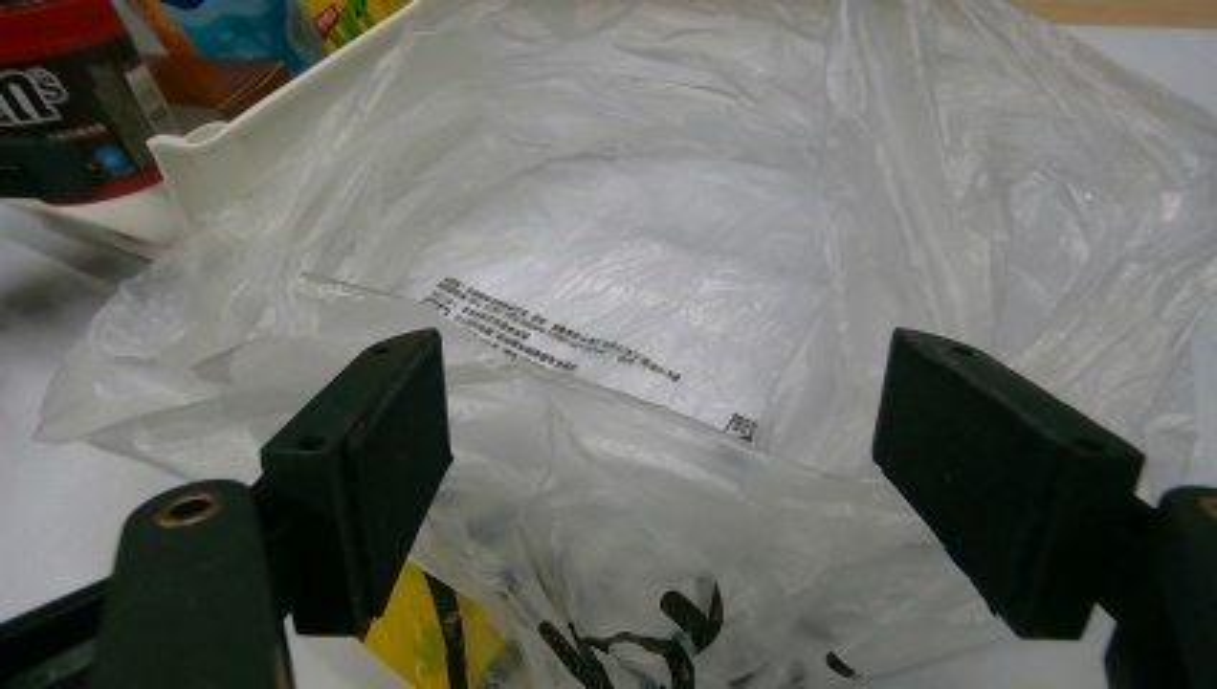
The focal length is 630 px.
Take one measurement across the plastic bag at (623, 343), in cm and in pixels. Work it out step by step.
Physical span: about 31.2 cm
Edges: (81, 343), (1183, 343)
Apparent span = 1183 - 81 = 1102 px
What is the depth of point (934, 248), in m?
0.162
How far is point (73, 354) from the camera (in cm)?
21.1
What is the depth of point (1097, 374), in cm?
12.5
